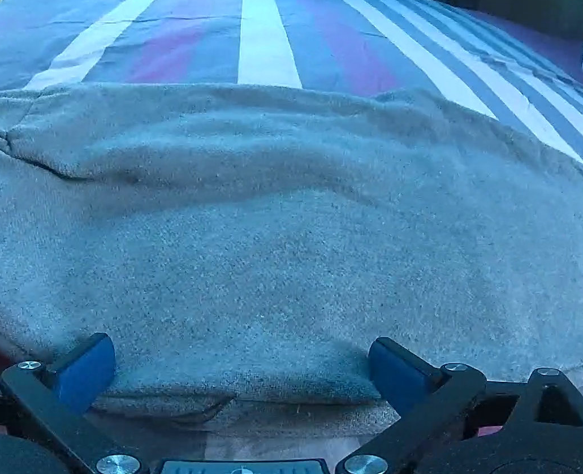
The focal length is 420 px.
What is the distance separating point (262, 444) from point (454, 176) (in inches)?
7.93

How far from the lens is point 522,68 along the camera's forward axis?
0.582 metres

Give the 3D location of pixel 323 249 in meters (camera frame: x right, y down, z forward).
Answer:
(0.014, 0.005, 0.182)

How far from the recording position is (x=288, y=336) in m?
0.149

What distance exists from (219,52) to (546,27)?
181.6 centimetres

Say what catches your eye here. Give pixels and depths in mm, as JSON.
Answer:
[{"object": "striped bed sheet", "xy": [265, 21], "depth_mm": 508}, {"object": "grey pants", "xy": [242, 218], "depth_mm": 189}]

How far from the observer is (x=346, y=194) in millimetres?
220

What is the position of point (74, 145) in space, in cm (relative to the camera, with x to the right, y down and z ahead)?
(-11.8, -5.2, 20.8)

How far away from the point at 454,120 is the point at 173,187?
0.228 metres

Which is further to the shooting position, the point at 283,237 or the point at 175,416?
the point at 283,237

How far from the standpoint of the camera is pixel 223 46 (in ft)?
1.343

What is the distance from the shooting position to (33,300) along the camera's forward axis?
14.1cm

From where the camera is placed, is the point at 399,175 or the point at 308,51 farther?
the point at 308,51

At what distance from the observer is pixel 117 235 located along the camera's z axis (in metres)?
0.173

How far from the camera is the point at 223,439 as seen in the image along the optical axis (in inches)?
4.98

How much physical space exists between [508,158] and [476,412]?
270 mm

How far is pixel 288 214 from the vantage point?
0.644 feet

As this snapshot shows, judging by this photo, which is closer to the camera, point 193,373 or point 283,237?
point 193,373
